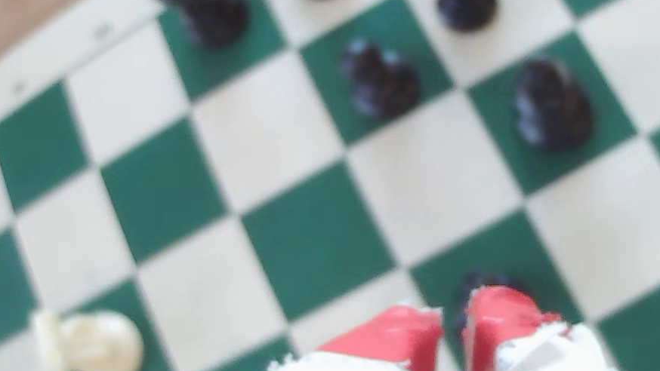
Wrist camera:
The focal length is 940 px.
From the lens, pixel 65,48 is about 30.5 cm away.
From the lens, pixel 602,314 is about 23.2 cm away.
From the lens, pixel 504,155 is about 25.0 cm away.
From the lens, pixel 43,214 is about 29.3 cm away.
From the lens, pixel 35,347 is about 28.3 cm away.
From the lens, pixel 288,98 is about 27.4 cm away.
